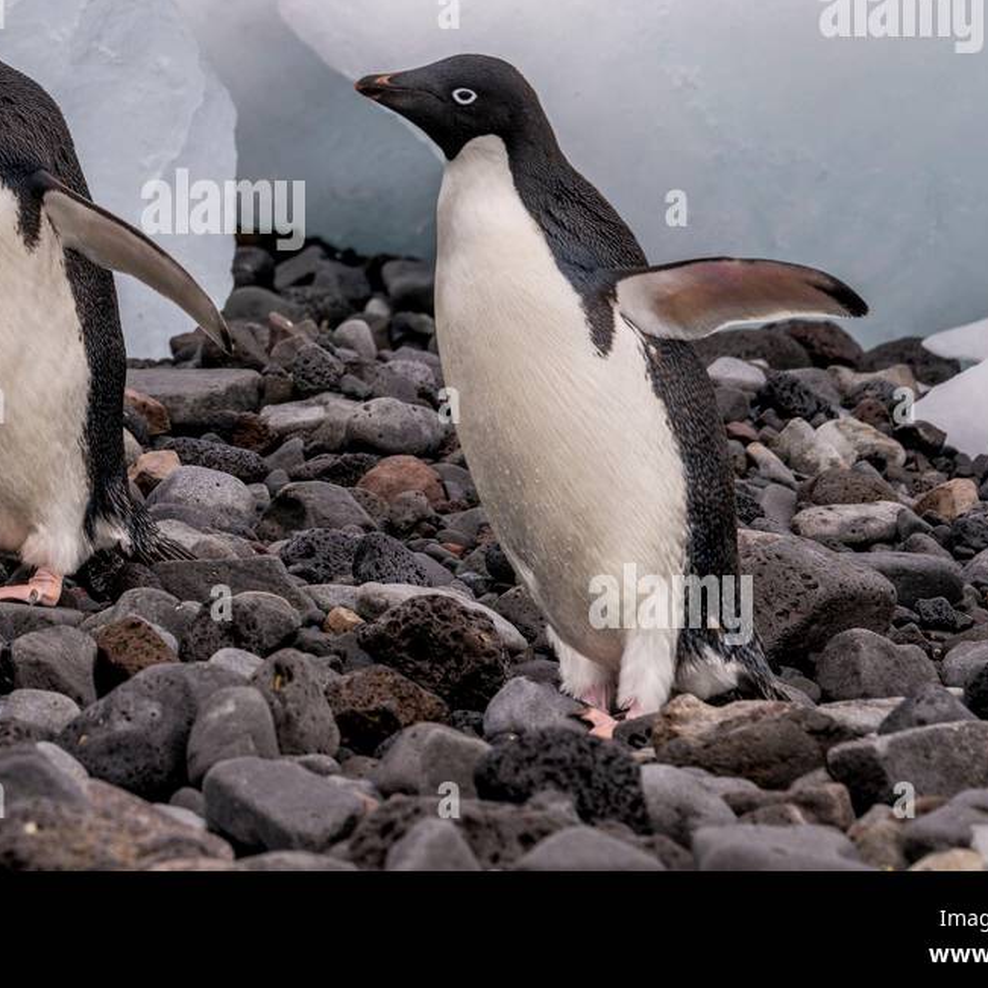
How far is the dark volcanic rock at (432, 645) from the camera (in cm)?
348.4
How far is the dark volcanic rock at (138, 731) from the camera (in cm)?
303.9
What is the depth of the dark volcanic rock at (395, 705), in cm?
329.3
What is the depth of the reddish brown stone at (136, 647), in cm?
339.8
